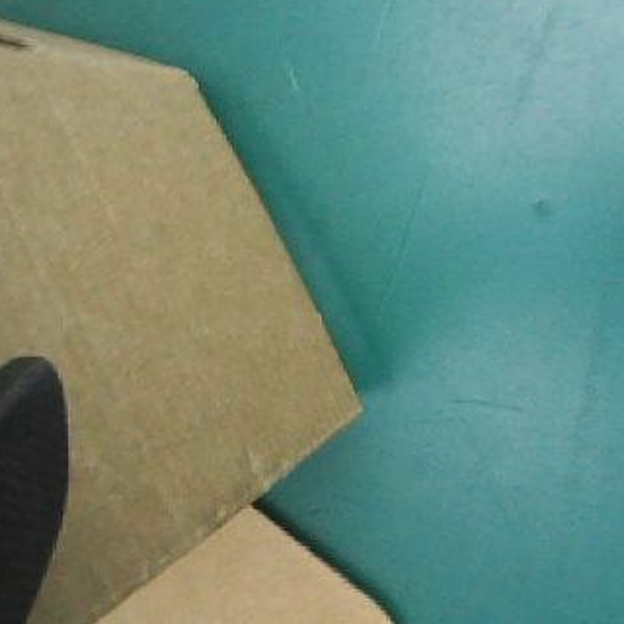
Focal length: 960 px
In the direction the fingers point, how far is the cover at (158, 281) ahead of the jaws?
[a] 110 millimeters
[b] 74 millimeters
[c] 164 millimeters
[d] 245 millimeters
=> [b] 74 millimeters
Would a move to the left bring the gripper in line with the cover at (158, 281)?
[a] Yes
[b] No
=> [a] Yes
